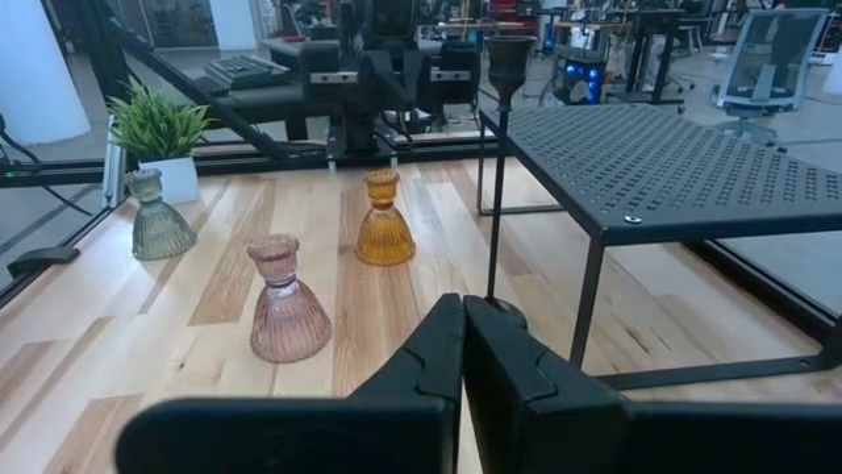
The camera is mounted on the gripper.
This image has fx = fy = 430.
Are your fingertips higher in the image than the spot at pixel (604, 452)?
Yes.

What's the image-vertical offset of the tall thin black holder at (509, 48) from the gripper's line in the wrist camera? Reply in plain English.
7.2 centimeters up in the wrist view.

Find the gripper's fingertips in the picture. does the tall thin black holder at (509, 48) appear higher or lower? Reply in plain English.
The tall thin black holder at (509, 48) is higher in the picture.

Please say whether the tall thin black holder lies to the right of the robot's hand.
yes

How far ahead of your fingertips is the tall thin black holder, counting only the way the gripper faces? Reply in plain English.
Still 18.1 centimeters.

